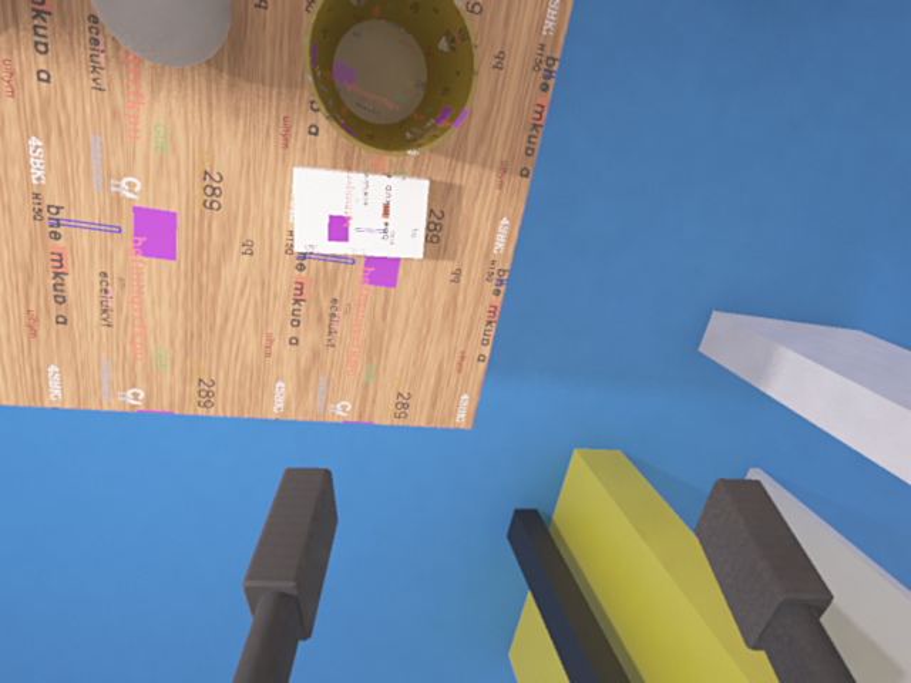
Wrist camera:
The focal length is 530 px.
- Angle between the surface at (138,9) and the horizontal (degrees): 22
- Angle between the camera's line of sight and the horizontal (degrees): 63
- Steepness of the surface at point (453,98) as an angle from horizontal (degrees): 83
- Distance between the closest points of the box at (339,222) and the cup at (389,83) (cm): 2.2
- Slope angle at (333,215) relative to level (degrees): 0
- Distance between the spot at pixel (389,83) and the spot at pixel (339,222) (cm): 9.6
